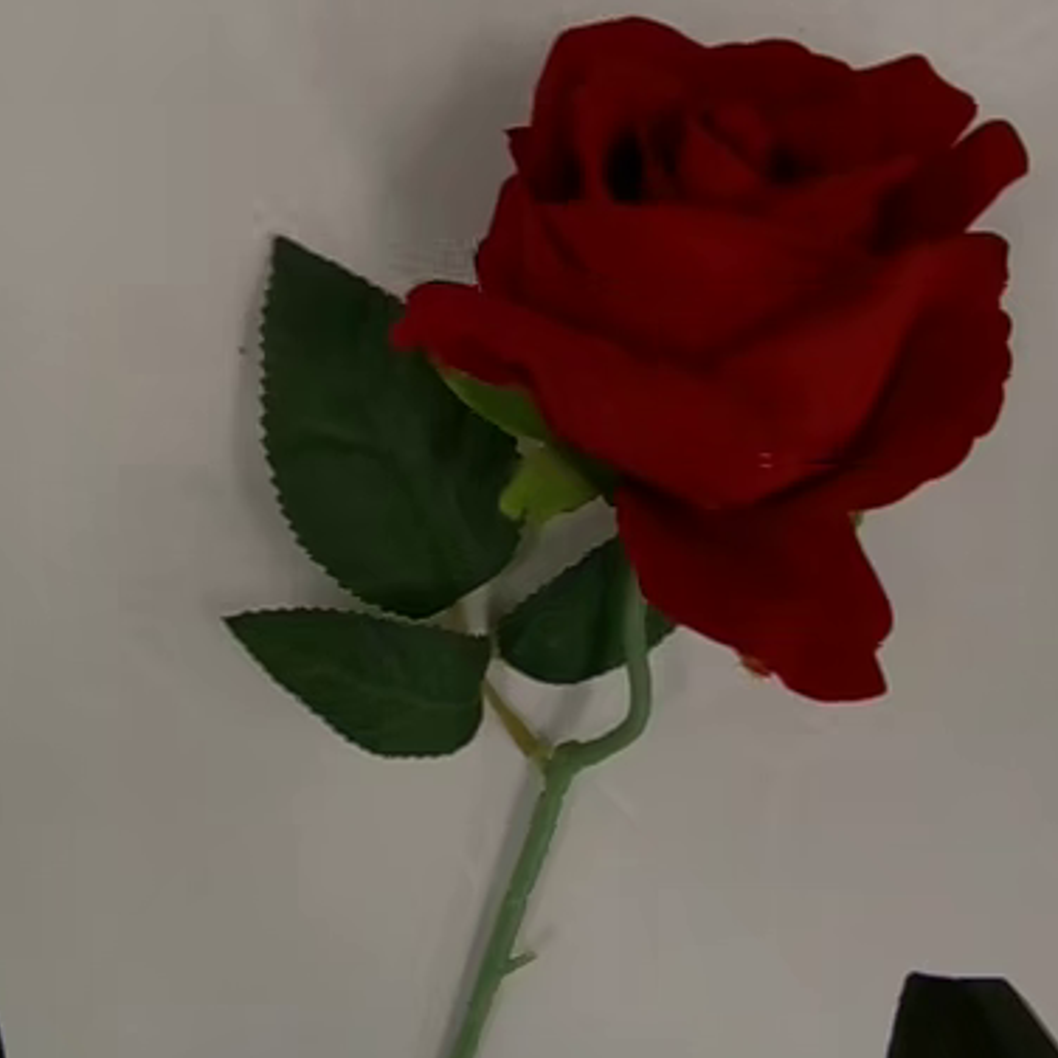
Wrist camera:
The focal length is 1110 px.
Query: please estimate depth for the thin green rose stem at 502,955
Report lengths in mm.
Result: The camera is 261 millimeters from the thin green rose stem at 502,955.
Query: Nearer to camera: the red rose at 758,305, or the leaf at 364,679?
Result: The red rose is nearer.
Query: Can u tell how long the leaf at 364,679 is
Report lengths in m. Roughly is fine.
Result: Looks like 0.04 meters.
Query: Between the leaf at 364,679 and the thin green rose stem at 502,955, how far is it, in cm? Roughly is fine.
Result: About 9 centimeters, straight-line.
